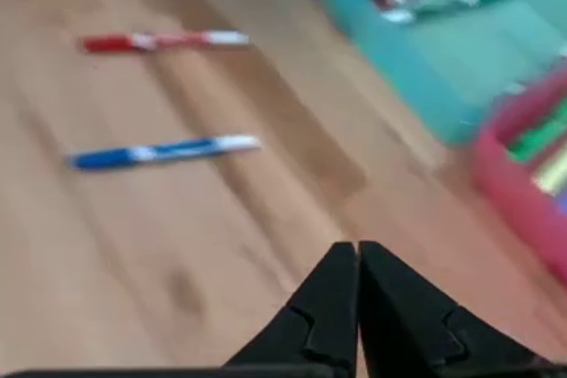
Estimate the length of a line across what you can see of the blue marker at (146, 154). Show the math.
Physical size ≈ 14.1 cm
Edges: (71, 164), (259, 140)
Size in pixels = √((259 − 71)² + (164 − 140)²) = 190 px
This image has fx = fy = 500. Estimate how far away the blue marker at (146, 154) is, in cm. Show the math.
Depth = focal length × physical size / size in pixels = 500 × 14.1 / 190 = 37.1 cm
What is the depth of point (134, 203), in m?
0.362
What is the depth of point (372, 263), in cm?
9.3
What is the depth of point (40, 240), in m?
0.349
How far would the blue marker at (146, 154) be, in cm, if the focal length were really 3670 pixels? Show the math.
Depth = focal length × physical size / size in pixels = 3670 × 14.1 / 190 = 272.4 cm
